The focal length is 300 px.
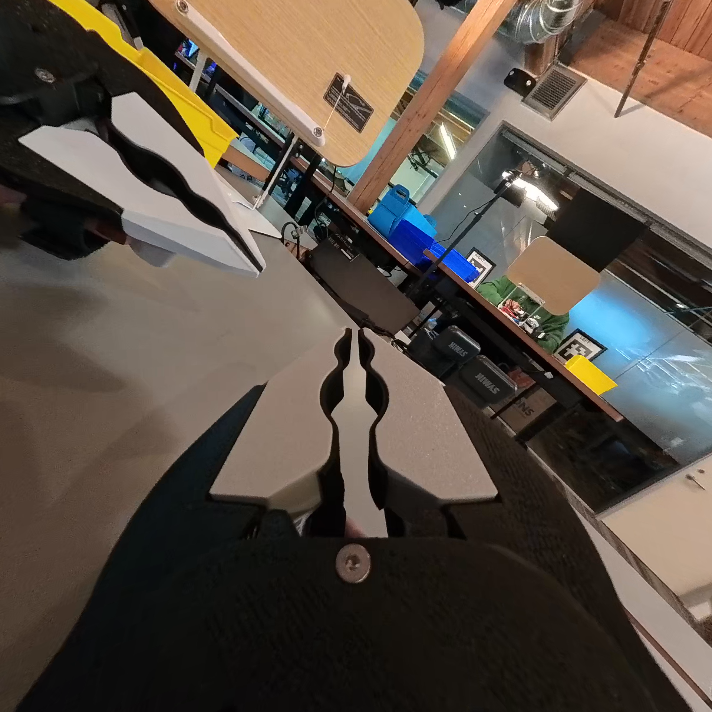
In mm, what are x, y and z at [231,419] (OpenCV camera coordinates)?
(-35, 18, 84)

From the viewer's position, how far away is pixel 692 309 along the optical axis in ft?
9.153

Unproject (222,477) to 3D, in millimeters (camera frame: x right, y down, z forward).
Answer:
(-31, 28, 68)

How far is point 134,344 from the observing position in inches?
6.86

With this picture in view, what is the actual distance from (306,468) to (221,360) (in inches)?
6.49

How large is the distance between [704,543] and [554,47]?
4.950m

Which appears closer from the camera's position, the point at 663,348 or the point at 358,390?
the point at 358,390

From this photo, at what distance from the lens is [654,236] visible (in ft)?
9.467

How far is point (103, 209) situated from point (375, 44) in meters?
0.506

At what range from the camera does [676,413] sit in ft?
9.444

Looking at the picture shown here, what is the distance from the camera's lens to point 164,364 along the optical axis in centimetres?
17.8

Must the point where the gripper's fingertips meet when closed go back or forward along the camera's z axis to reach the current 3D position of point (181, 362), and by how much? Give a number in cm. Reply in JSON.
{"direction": "forward", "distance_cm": 3.4}

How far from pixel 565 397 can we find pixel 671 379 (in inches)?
98.88

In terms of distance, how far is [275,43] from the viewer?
0.397 meters

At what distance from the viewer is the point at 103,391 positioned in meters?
0.144

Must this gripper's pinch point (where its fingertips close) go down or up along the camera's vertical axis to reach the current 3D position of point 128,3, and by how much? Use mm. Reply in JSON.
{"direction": "up", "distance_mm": 585}

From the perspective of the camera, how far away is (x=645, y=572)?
2.879 metres

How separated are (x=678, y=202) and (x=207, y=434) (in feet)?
13.925

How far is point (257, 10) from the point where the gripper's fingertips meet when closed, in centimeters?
49.9

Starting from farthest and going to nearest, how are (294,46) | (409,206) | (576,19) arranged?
(576,19) > (409,206) > (294,46)

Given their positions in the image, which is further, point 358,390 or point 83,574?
point 358,390

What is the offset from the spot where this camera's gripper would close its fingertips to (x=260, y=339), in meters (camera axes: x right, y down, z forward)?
(-0.083, -0.001, 0.107)

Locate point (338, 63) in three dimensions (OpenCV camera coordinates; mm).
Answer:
(-26, -417, 426)

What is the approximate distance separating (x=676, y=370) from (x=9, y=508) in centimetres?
420.3

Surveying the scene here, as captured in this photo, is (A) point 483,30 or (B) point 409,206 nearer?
(B) point 409,206

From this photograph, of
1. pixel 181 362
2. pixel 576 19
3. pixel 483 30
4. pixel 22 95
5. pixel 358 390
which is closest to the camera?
pixel 22 95

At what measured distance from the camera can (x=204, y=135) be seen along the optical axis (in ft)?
1.061
